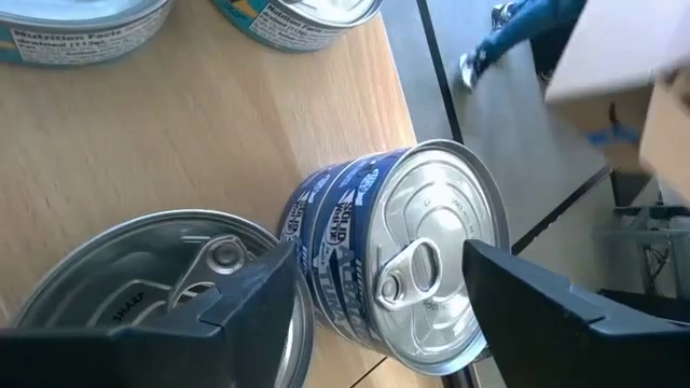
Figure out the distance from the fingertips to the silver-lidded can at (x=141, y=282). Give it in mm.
I estimate 71 millimeters.
